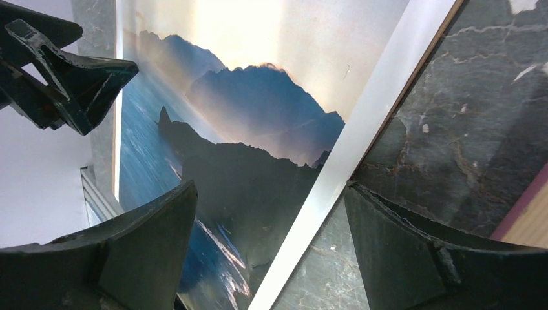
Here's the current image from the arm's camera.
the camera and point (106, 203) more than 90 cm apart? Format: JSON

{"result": false}

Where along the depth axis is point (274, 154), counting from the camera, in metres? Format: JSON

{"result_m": 0.184}

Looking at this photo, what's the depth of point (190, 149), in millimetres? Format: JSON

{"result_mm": 252}

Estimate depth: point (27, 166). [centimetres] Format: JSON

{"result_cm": 50.6}

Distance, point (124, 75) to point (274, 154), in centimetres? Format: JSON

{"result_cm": 18.0}

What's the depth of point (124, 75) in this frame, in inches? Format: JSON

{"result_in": 10.4}

